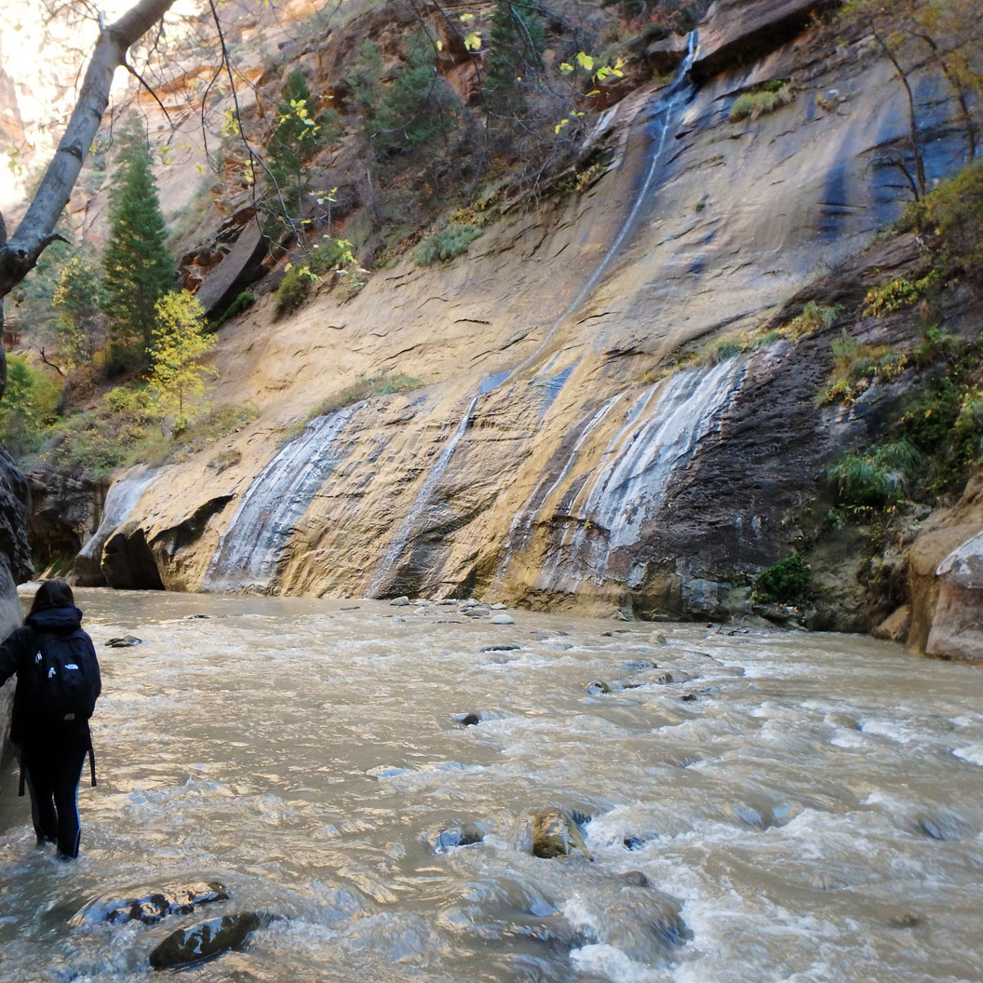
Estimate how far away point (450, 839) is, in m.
3.375
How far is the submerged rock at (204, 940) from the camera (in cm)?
249.0
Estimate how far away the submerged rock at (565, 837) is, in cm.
327.7
